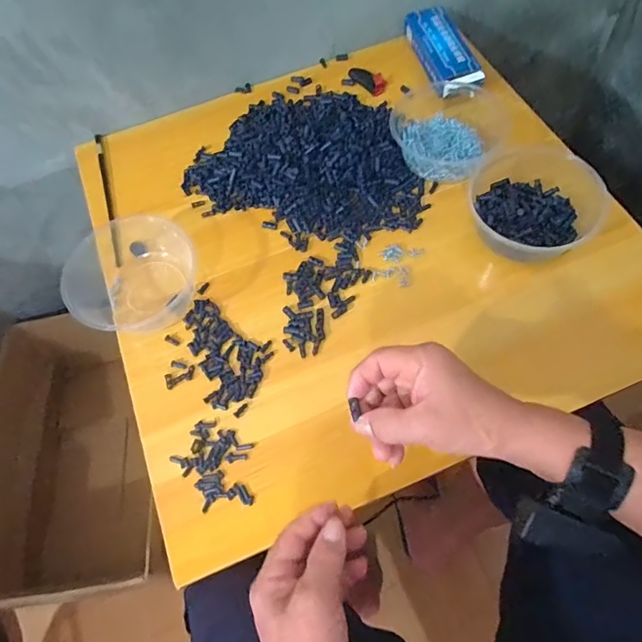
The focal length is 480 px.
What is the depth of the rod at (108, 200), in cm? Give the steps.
Endpoints: (98, 134), (120, 266)
Actual size ≈ 17.8 cm
Apparent size = √((120 - 98)² + (266 - 134)²) = 134 px
Distance from the camera = focal length × actual size / apparent size = 480 × 17.8 / 134 = 63.8 cm
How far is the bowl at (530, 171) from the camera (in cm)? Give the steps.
Endpoints: (468, 201), (612, 201)
Actual size ≈ 16.2 cm
Apparent size = 612 - 468 = 144 px
Distance from the camera = focal length × actual size / apparent size = 480 × 16.2 / 144 = 54.0 cm
